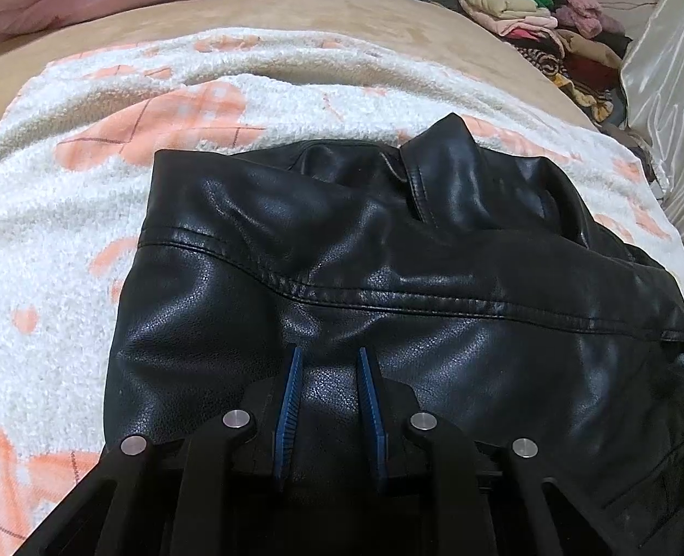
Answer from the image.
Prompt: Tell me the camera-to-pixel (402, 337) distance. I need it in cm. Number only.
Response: 12.5

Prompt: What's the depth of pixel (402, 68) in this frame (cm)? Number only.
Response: 30.2

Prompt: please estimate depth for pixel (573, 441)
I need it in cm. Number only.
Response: 12.1

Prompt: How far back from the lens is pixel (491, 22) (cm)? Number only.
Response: 107.1

